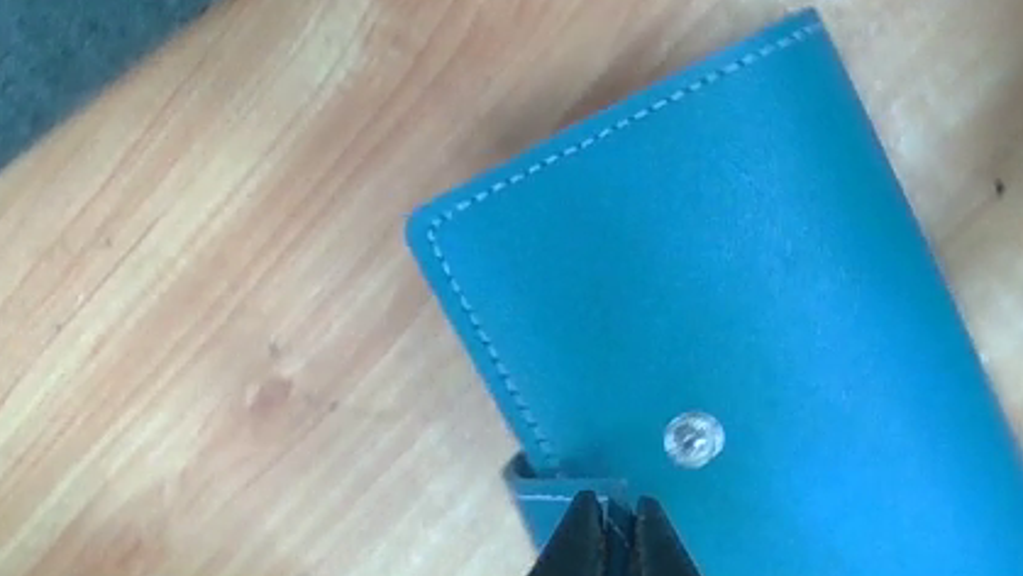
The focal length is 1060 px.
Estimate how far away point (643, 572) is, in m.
0.112
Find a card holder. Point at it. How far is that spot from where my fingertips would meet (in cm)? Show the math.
Where the fingertips would meet: pixel (621, 515), depth ≈ 14.9 cm
Card holder: pixel (682, 274), depth ≈ 16.1 cm
Ahead = object depth - fingertip depth = 16.1 - 14.9 = 1.2 cm
Right of the fingertips ≈ 0.9 cm
Down from the fingertips ≈ -3.5 cm
Total distance = √(ahead² + right² + down²) = √(1.2² + 0.9² + (-3.5)²) = 3.8 cm
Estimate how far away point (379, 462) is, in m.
0.199
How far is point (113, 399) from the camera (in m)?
0.199
